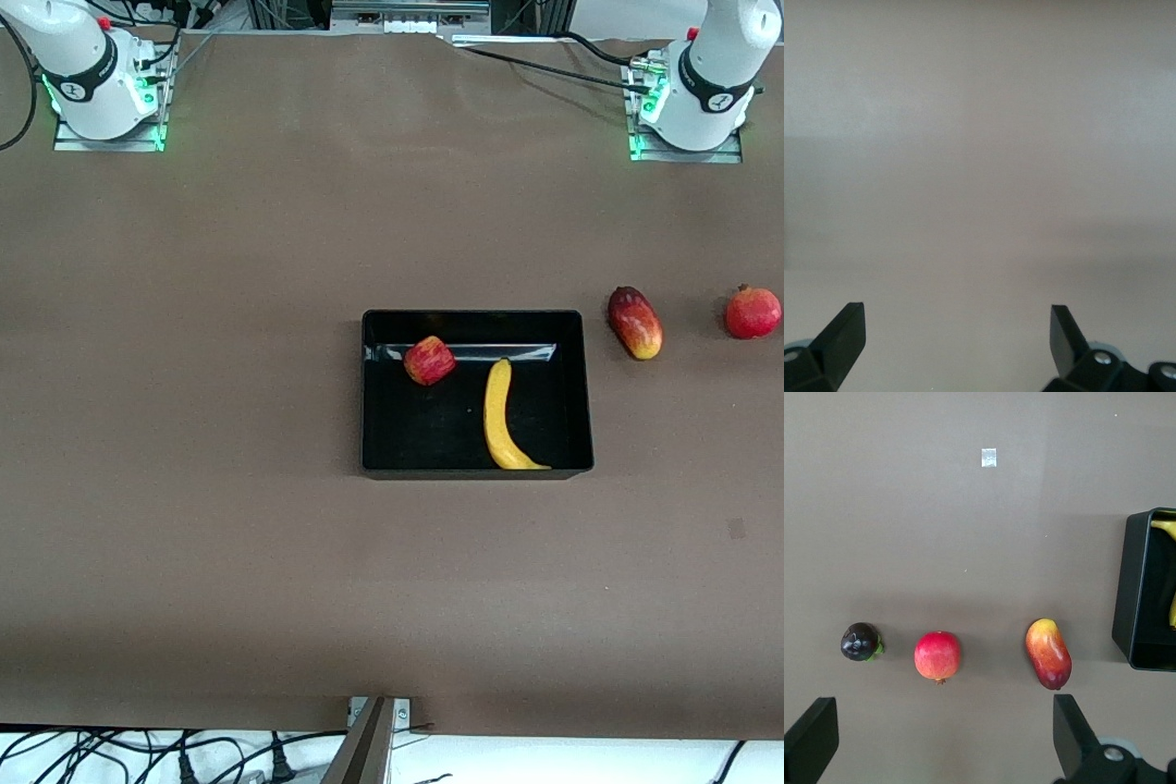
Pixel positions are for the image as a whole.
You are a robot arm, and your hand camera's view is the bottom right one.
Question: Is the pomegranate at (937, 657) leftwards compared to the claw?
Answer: Yes

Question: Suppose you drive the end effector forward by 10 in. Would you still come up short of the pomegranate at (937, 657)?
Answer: Yes

